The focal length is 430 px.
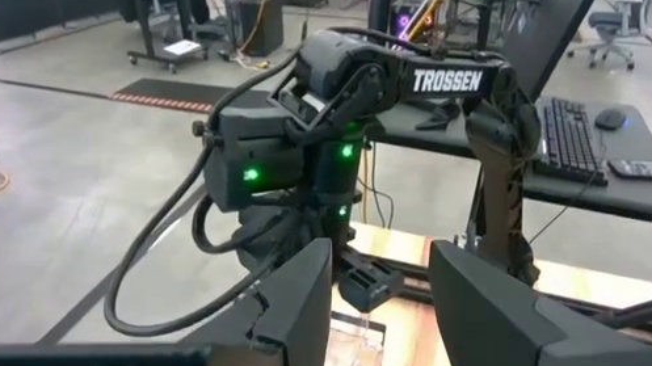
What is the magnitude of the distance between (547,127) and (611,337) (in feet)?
3.86

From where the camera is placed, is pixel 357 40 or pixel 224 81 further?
pixel 224 81

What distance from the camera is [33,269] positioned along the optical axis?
6.135ft

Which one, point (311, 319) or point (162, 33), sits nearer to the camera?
point (311, 319)

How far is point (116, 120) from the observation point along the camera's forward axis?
10.015 feet

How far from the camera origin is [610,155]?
1015 mm

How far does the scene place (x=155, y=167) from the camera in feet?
8.30

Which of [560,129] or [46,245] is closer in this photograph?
[560,129]

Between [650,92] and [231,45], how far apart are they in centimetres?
377.7

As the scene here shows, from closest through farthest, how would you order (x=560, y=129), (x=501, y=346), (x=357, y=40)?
(x=501, y=346) → (x=357, y=40) → (x=560, y=129)

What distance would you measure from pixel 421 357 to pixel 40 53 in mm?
4803

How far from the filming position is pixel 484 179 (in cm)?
55.1

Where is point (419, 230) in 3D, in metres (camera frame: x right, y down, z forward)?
(0.445, 0.225, 2.011)

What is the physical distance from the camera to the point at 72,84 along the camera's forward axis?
11.622ft

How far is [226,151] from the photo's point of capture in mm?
311

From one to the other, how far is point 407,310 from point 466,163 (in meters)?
1.95

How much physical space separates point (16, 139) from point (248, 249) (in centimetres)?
314.6

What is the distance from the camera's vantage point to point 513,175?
1.690ft

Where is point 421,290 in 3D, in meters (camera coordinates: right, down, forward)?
(0.172, 0.192, 0.754)

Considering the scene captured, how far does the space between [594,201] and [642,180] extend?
0.531 ft

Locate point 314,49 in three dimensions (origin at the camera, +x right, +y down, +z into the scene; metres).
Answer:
(-0.009, -0.109, 0.346)

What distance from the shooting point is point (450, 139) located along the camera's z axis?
0.93 metres

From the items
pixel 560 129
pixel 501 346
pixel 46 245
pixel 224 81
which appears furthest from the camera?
pixel 224 81
